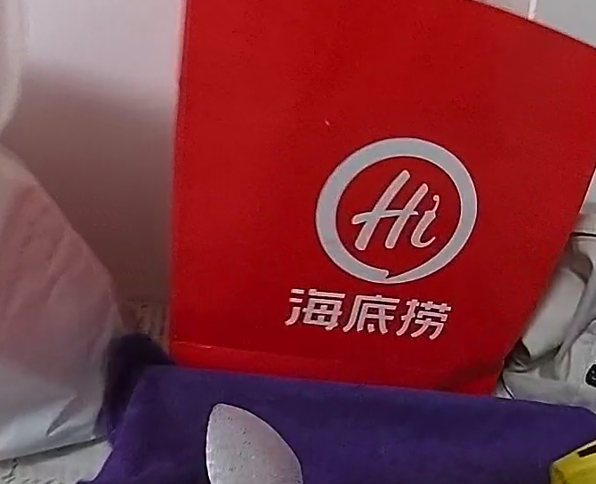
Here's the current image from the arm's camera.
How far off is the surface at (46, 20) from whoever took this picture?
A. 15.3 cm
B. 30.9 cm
B

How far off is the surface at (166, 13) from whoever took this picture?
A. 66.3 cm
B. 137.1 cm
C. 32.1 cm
C

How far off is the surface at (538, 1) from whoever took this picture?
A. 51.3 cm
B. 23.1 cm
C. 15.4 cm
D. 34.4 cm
D

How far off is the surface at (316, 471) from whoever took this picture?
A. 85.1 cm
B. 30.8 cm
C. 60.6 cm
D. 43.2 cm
B

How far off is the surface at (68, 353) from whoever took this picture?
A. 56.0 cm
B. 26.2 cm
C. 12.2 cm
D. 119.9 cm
B

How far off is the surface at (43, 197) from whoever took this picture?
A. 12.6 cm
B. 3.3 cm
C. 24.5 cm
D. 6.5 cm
C

